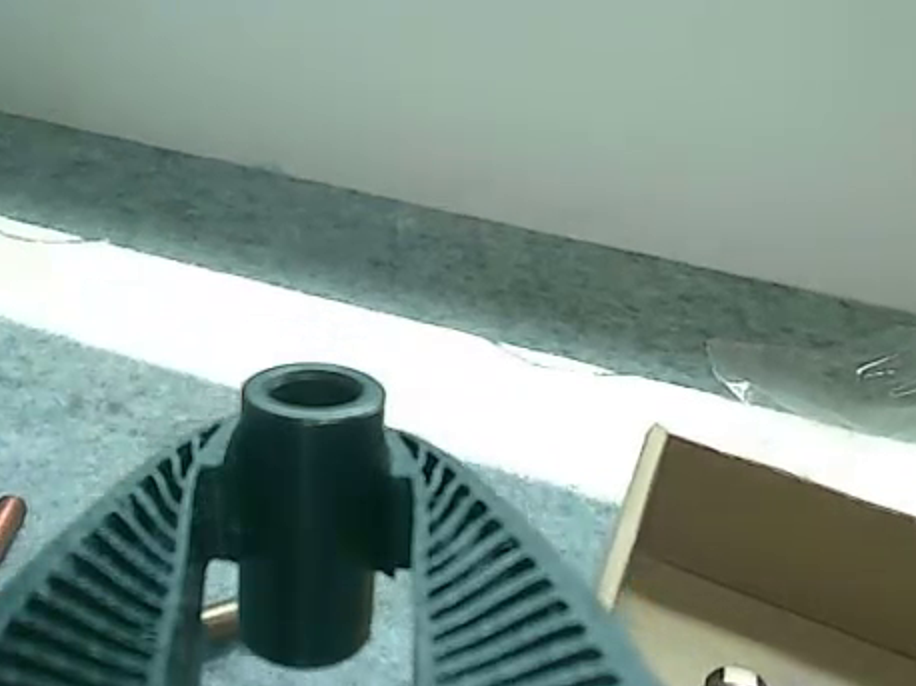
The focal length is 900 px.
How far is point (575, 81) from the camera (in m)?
0.435
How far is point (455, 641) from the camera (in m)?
0.086
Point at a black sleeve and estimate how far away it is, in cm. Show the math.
Pixel: (307, 503)
Edges: (290, 667), (340, 367)
Apparent size = sqrt((340 - 290)**2 + (667 - 367)**2) = 304 px
Physical size ~ 4.0 cm
Depth = focal length * physical size / apparent size = 900 * 4.0 / 304 = 11.8 cm
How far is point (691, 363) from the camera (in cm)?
38.5
